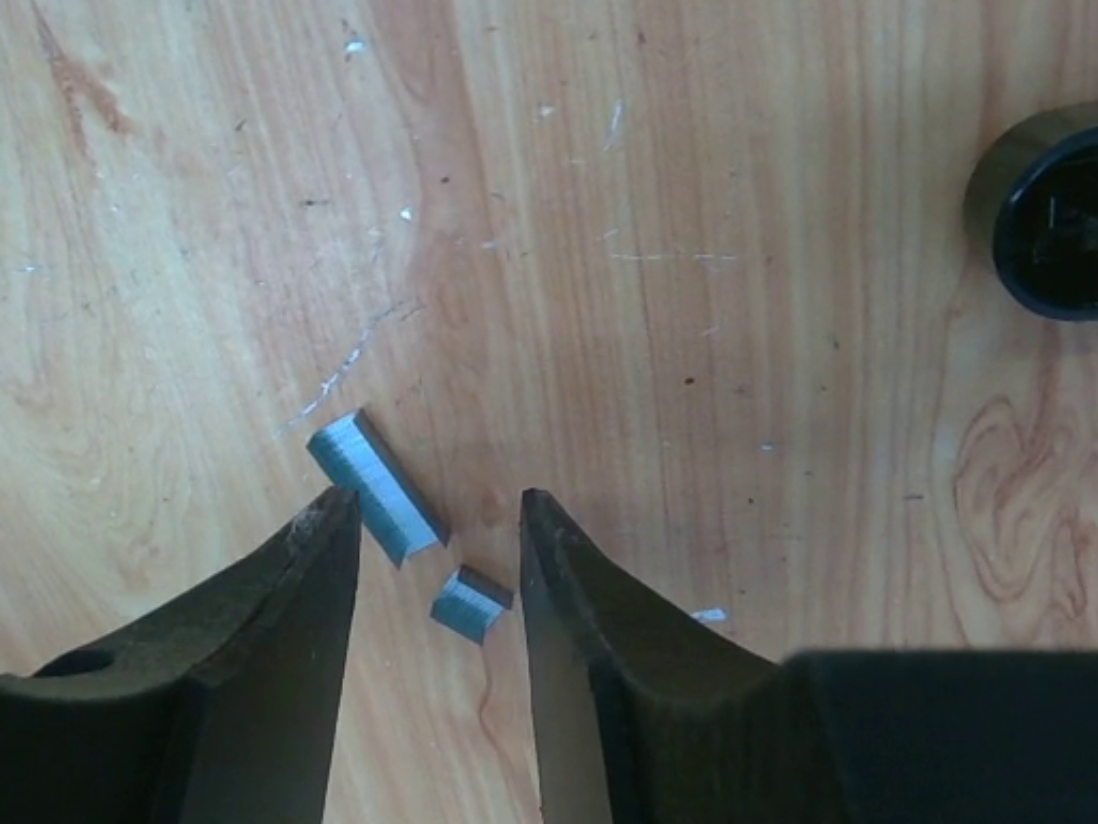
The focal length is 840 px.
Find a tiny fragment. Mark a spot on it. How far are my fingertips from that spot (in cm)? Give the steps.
Where the fingertips would meet: pixel (437, 508), depth ≈ 14.9 cm
Tiny fragment: pixel (471, 602), depth ≈ 18.4 cm
Ahead = object depth − fingertip depth = 18.4 − 14.9 = 3.5 cm
Right of the fingertips ≈ 0.6 cm
Down from the fingertips ≈ 2.6 cm
Distance = √(ahead² + right² + down²) = √(3.5² + 0.6² + 2.6²) = 4.4 cm
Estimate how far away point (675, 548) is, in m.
0.174
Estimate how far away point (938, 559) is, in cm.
16.7
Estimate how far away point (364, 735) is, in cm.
21.1
